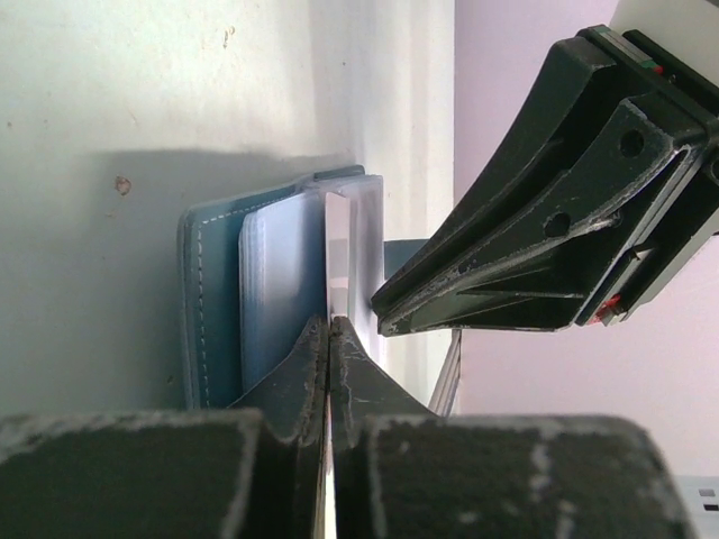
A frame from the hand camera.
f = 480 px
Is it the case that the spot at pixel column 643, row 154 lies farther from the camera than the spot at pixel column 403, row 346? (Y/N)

N

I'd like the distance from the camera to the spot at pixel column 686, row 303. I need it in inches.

24.2 in

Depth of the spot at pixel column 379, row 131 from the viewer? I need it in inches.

10.8 in

